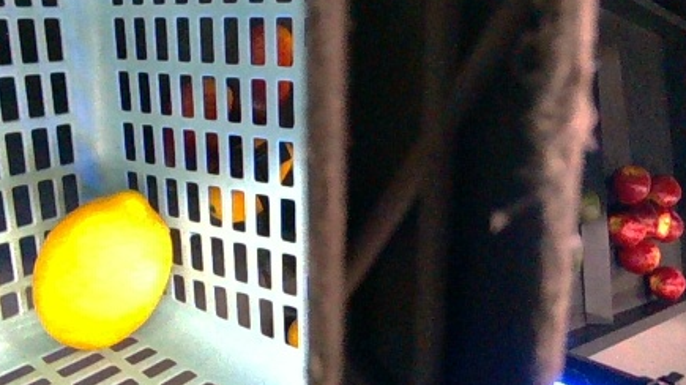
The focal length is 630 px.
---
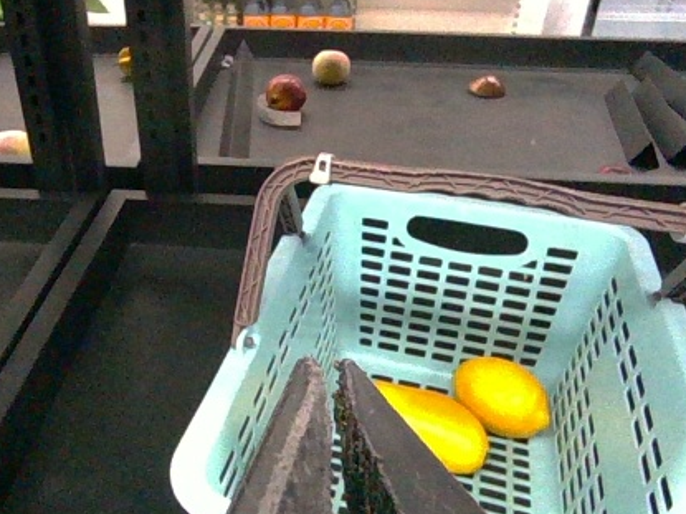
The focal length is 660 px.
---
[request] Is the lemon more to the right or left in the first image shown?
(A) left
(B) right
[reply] A
